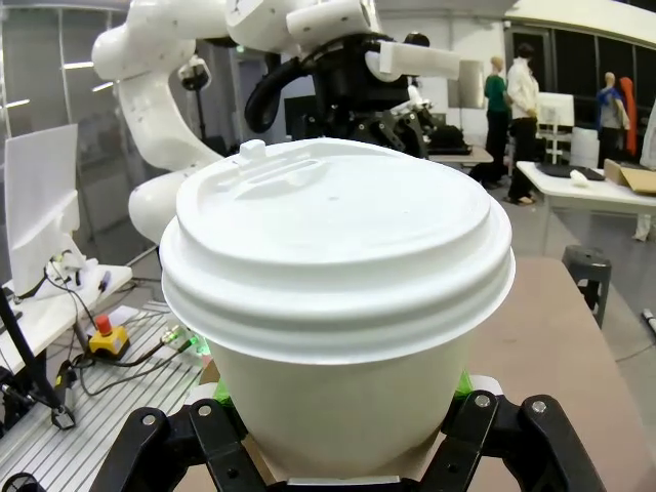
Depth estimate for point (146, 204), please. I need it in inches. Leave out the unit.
23.1
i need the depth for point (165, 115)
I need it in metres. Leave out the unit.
0.609
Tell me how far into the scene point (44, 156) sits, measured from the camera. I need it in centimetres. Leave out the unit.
72.8
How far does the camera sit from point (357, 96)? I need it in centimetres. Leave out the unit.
30.6
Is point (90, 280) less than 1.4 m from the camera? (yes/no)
yes
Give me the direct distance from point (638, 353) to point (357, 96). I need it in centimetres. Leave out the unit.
225.2
